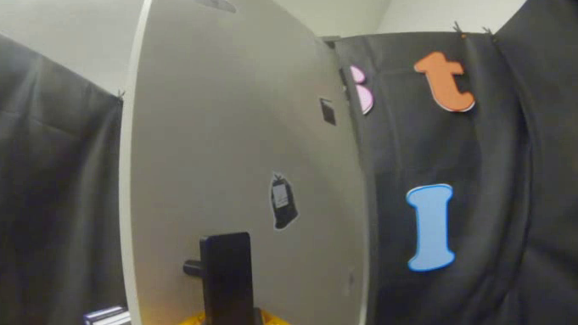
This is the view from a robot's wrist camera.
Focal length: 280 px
(1) I want to know how far pixel 391,134 is from pixel 247,208. Use metres. Number only.
Solution: 0.820
(2) Is pixel 247,208 or pixel 428,81 the nearer one?
Solution: pixel 247,208
(3) Check whether the distance from the camera to pixel 17,253 is below 1 m. Reply YES or NO.
Solution: YES.
(4) How far is pixel 391,134 from me, looking through this camera? Use metres. Number only.
Solution: 0.893
(5) Find the depth of pixel 88,129. Use metres. Number only.
Solution: 0.822
(6) Tell me if pixel 34,69 is beyond 1.1 m from the camera. Reply YES or NO.
Solution: NO.
